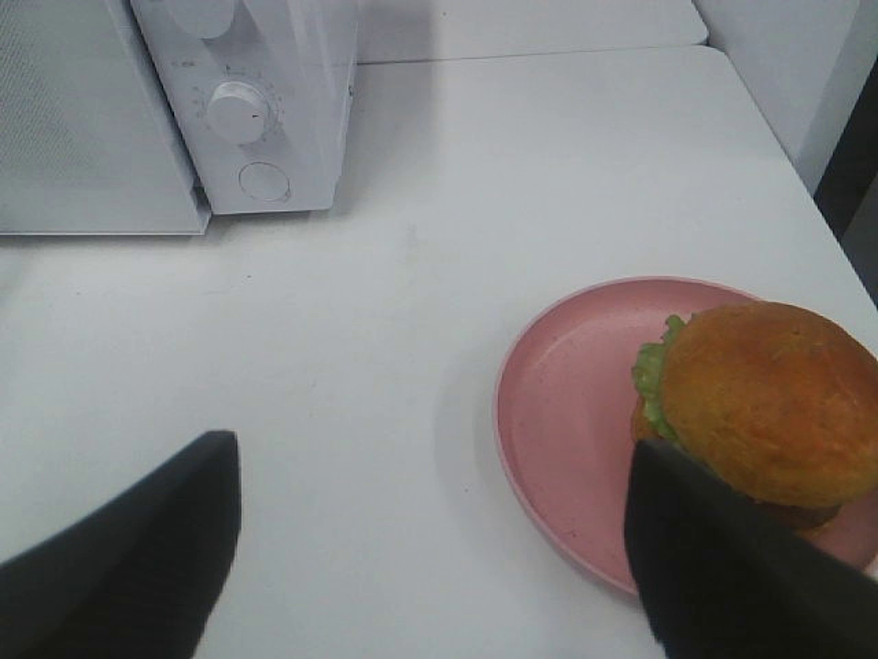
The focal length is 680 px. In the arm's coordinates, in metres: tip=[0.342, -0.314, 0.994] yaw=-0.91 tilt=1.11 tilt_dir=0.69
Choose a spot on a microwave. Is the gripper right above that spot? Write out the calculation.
Microwave: pixel (259, 98)
Where the gripper would land: below the picture
Error right in the picture ≈ -0.116 m
Error up in the picture ≈ 0.335 m
Picture right, in the arm's axes = (cos(yaw), sin(yaw)) = (cos(-0.91), sin(-0.91)) = (0.614, -0.790)
Picture up, in the arm's axes = (-sin(yaw), cos(yaw)) = (0.790, 0.614)
Move = error right × picture right + error up × picture up = -0.116 × (0.614, -0.790) + 0.335 × (0.790, 0.614) = (0.193, 0.297) m
Target = tip + move = (0.342, -0.314) + (0.193, 0.297) = (0.535, -0.017) m
Distance to move = √(0.193² + 0.297²) = 0.354 m
Lined up (within 0.02 m)? 0.354 ≥ 0.02, so no
